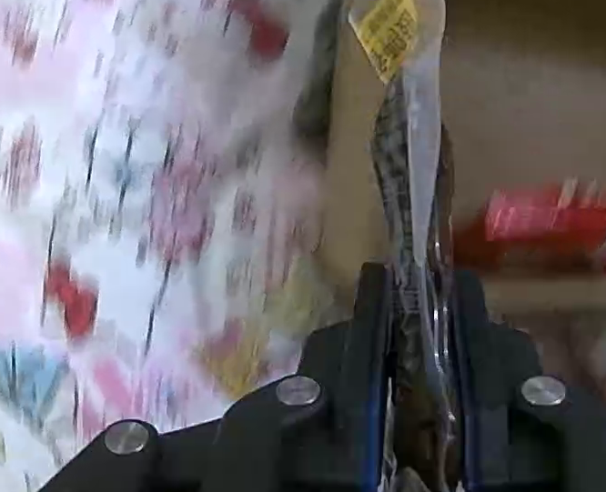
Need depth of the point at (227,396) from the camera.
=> About 11.3 inches
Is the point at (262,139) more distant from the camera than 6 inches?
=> Yep
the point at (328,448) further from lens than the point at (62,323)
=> Nope
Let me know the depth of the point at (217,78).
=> About 13.5 inches
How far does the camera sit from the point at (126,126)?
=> About 12.8 inches
